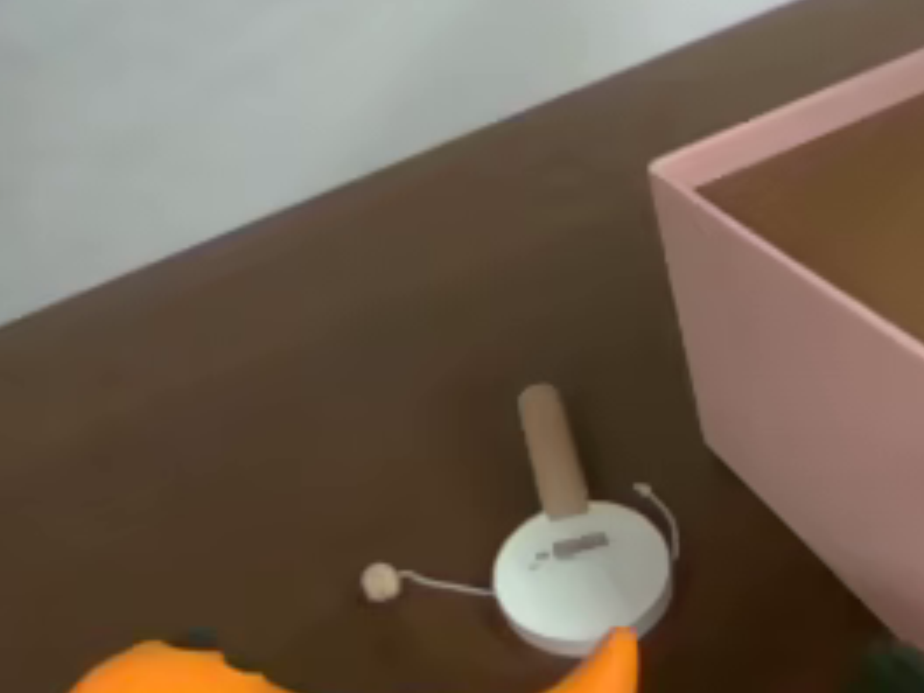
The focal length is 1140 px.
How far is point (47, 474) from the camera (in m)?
0.484
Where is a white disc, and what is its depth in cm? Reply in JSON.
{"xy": [586, 565], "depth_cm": 32.3}
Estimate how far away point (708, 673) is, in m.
0.291
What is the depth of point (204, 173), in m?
0.620
